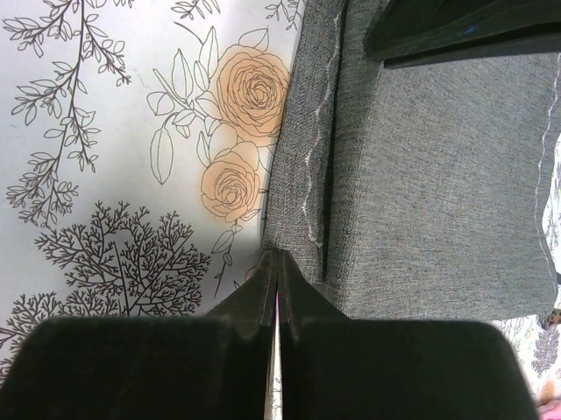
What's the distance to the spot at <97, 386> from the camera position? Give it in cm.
That's 3.0 cm.
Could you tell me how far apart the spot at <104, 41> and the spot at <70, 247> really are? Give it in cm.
The distance is about 7.0 cm.
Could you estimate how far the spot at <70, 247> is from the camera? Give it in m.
It's 0.114 m away.
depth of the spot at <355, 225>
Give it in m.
Maybe 0.153 m.
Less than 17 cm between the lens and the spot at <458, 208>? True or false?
False.
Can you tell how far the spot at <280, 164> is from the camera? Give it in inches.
Approximately 6.0 in.
